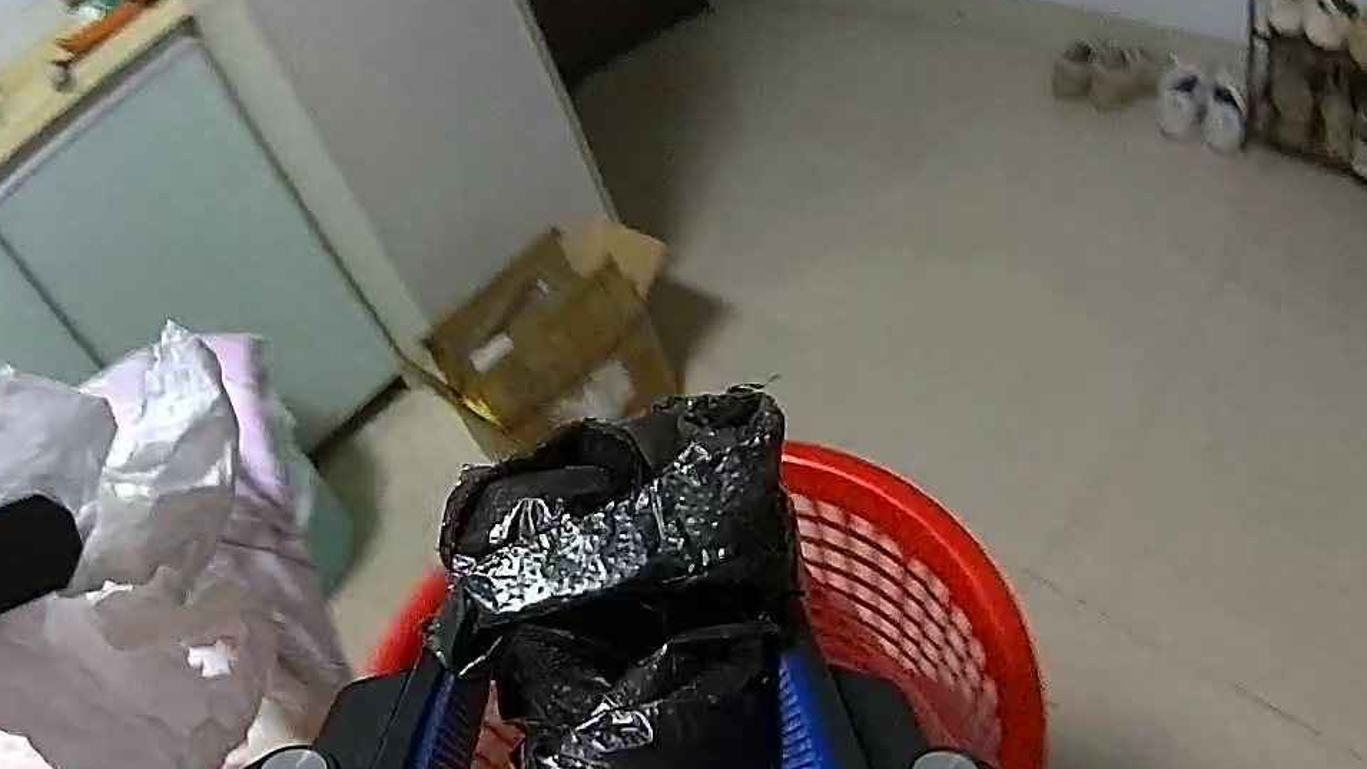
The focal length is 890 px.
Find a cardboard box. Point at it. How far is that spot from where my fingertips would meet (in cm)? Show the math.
Where the fingertips would meet: pixel (627, 638), depth ≈ 12.9 cm
Cardboard box: pixel (553, 342), depth ≈ 109.4 cm
Ahead = object depth - fingertip depth = 109.4 - 12.9 = 96.5 cm
Right of the fingertips ≈ -8.5 cm
Down from the fingertips ≈ -10.0 cm
Total distance = √(ahead² + right² + down²) = √(96.5² + (-8.5)² + (-10.0)²) = 97.4 cm
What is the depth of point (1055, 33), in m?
1.62
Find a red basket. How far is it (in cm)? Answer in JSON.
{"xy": [911, 602], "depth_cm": 27.1}
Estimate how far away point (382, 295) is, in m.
1.25
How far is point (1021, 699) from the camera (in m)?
0.20
